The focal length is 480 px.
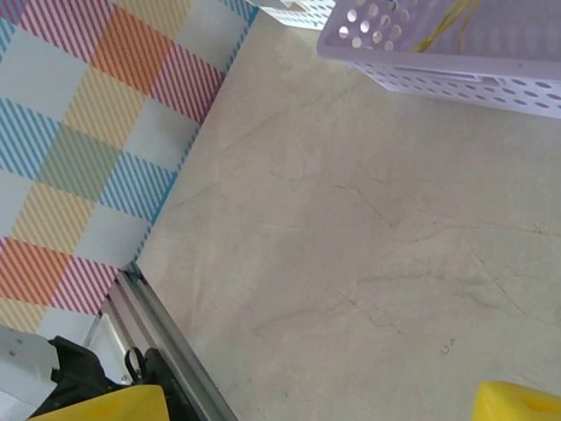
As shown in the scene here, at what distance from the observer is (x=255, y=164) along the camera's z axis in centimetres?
55.6

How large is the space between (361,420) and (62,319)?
572 millimetres

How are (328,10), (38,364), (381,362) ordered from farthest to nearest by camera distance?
(328,10)
(38,364)
(381,362)

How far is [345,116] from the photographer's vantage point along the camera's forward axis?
0.457 metres

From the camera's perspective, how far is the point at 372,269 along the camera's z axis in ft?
1.195

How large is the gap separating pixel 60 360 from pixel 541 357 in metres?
0.382

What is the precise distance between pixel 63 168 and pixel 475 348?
0.599 metres

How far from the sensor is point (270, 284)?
45.6 centimetres

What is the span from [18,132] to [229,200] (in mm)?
303

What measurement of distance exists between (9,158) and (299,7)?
43.2cm

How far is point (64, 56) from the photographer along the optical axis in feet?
2.109

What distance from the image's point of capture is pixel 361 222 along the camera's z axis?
1.286 ft

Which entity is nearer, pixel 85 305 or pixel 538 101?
pixel 538 101

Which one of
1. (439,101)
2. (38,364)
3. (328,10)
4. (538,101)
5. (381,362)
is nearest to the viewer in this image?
(538,101)

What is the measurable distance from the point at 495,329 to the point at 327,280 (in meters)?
0.153

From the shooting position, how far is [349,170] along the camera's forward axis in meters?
0.425

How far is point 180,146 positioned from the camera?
75.5 centimetres

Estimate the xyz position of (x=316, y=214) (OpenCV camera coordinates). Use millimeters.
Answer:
(34, 4, 439)

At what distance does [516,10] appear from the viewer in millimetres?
340

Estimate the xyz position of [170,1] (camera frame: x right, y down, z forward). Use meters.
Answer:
(-0.154, -0.294, 0.689)

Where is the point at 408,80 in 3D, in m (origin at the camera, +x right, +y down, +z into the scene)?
(0.096, -0.098, 0.353)

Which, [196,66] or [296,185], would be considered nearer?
[296,185]

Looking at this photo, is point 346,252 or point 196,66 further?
point 196,66
